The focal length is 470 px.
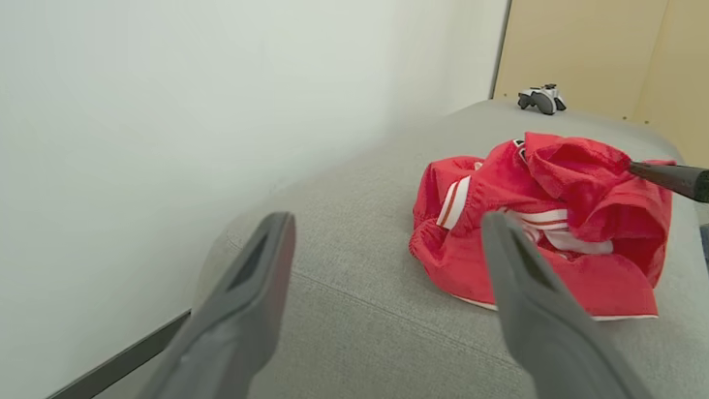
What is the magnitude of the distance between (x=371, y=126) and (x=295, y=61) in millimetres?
394

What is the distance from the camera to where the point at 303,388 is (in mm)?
520

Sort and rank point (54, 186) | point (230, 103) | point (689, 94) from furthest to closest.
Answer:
point (689, 94) > point (230, 103) > point (54, 186)

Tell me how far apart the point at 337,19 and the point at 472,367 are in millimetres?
847

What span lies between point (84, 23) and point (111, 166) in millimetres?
203

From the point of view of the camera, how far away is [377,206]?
0.610 m

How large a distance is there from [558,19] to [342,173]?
1.354 meters

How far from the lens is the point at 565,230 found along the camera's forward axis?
44.9 centimetres

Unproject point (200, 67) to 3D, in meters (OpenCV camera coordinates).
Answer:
(-0.252, -0.219, 0.796)

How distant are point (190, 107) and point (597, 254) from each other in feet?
2.173

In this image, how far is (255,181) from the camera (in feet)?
3.251

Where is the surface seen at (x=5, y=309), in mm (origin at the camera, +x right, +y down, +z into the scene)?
(-463, 146, 652)

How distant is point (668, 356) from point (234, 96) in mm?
770

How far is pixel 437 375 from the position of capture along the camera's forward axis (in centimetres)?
43.9

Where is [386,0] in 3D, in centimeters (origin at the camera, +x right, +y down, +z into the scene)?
(8.4, -51.2, 119.5)

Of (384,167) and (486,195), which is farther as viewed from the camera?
(384,167)

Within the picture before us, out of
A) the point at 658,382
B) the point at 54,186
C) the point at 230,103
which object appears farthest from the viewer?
the point at 230,103

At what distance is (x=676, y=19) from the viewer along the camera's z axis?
4.725ft

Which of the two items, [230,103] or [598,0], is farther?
[598,0]

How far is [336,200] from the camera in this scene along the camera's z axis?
63.0 cm

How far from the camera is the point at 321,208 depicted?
61.4 cm

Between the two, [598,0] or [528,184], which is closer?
[528,184]

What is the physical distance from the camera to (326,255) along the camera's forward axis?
532 mm
